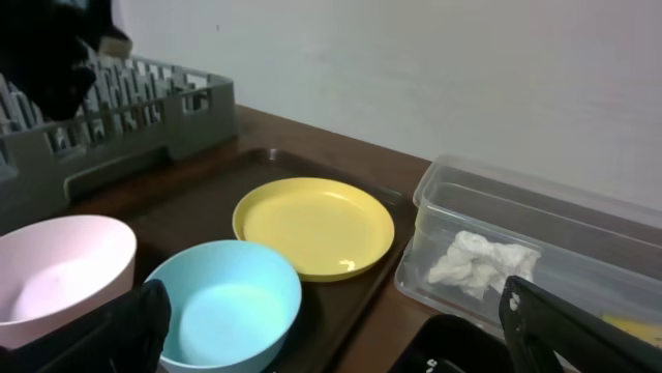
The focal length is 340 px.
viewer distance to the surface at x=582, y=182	19.7 inches
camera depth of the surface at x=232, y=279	12.0 inches
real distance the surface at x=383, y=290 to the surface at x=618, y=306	7.1 inches
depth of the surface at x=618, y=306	9.6 inches
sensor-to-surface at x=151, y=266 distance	12.9 inches
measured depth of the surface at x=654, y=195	18.2 inches
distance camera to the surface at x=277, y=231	15.3 inches
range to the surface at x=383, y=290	13.0 inches
